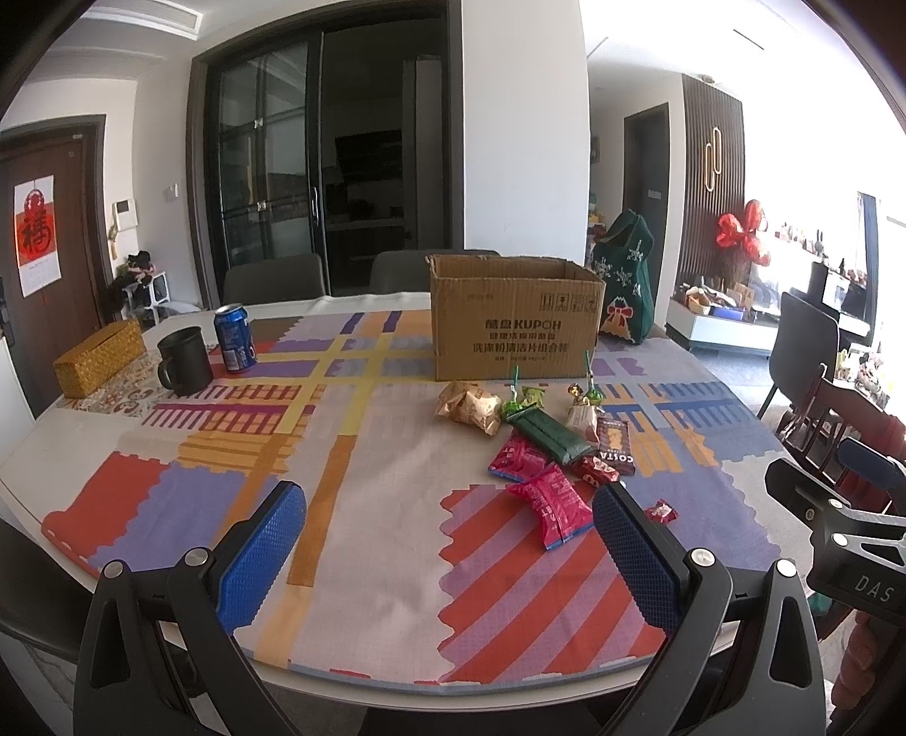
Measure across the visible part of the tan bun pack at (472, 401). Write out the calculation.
Real size ≈ 4.5 cm
Endpoints: (464, 424), (478, 387)
Size in the image = sqrt((478 - 464)^2 + (424 - 387)^2) = 40 px
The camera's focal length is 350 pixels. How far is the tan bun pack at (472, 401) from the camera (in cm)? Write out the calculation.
Depth = focal length * real size / size in the image = 350 * 4.5 / 40 = 39.4 cm
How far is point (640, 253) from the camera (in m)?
0.540
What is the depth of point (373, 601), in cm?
21.0
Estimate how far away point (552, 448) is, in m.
0.323
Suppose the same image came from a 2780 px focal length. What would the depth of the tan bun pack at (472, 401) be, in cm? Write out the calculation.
Depth = focal length * real size / size in the image = 2780 * 4.5 / 40 = 312.8 cm
